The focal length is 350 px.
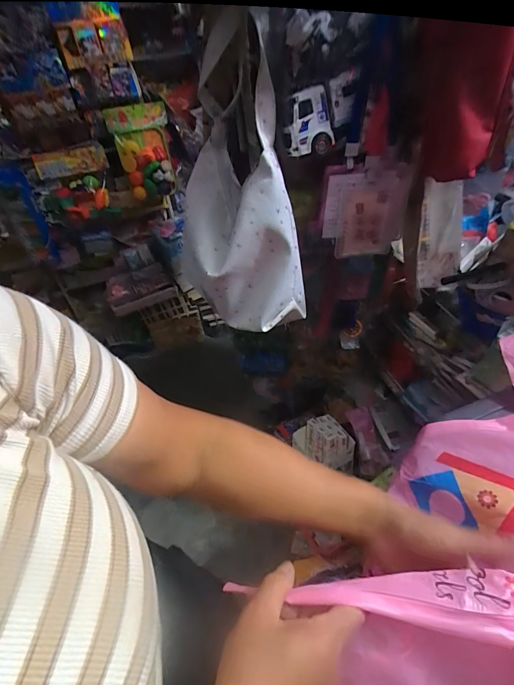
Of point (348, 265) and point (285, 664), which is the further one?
point (348, 265)

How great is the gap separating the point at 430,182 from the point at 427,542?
25.48 inches

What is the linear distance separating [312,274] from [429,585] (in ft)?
1.891

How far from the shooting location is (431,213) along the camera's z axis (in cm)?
74.1

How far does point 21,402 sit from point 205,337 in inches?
62.46

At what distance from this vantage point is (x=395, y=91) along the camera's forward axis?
0.392 m

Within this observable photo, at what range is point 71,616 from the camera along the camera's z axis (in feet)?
0.511

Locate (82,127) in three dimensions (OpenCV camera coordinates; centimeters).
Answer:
(-58.7, -72.1, 116.7)

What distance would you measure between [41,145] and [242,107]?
1023mm

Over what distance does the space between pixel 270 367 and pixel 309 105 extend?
2.019 feet

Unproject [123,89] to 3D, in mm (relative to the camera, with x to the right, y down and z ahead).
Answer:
(-432, -817, 1122)

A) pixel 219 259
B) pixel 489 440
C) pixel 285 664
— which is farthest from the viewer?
pixel 219 259

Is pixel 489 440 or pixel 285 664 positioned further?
pixel 489 440

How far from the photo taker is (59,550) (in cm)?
16.3

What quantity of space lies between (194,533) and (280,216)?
1063 millimetres

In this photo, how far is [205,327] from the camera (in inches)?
69.41

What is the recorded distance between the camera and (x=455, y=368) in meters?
0.677

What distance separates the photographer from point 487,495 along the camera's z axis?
0.381 m

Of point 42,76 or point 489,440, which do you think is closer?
point 489,440

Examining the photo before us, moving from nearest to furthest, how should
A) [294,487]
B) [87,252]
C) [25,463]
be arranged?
[25,463], [294,487], [87,252]

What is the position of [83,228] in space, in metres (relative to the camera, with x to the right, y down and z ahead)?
(-0.670, -0.439, 1.340)

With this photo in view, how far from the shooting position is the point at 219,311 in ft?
2.085

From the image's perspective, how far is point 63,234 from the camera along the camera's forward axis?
132.9 centimetres
